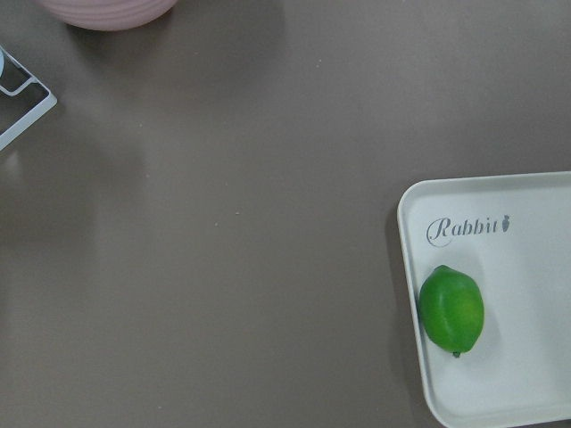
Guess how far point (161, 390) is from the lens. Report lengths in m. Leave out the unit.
0.339
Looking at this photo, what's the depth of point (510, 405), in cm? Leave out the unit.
36.3
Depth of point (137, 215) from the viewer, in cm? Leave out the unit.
37.3
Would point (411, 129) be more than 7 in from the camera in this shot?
Yep
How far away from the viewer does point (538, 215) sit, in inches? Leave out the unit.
16.2
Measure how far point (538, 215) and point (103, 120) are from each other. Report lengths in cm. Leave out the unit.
43.3
